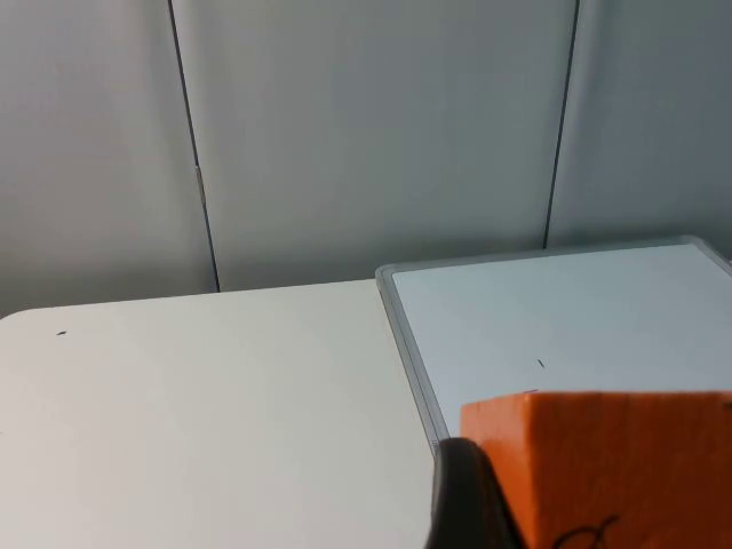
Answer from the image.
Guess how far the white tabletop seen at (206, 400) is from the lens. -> It's roughly 64.4 centimetres from the lens.
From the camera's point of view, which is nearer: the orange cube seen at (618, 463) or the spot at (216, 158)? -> Going with the orange cube seen at (618, 463).
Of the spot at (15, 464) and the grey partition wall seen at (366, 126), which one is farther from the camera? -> the grey partition wall seen at (366, 126)
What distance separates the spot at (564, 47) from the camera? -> 73.4 centimetres or so.
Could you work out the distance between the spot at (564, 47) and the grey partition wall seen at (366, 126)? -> It's about 22.1 centimetres.
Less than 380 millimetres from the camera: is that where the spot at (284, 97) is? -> nope
